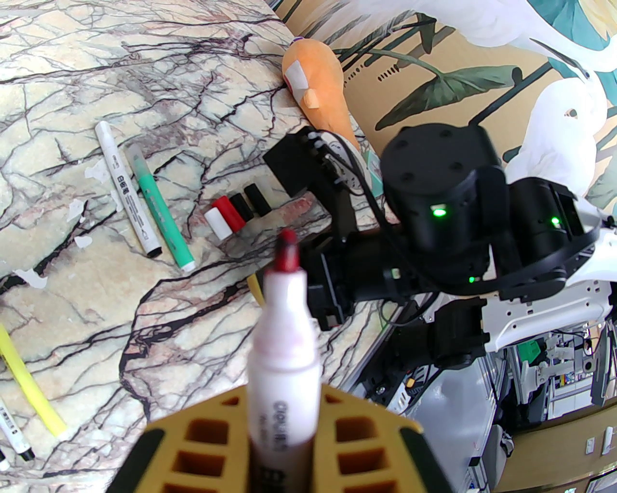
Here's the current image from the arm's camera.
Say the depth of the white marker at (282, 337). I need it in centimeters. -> 5.6 centimeters
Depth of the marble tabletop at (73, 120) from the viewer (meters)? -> 0.252 meters
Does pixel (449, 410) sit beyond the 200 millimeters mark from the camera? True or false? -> True
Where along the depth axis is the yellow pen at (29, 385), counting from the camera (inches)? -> 5.9 inches
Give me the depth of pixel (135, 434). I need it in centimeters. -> 19.8 centimeters
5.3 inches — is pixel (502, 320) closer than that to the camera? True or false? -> False
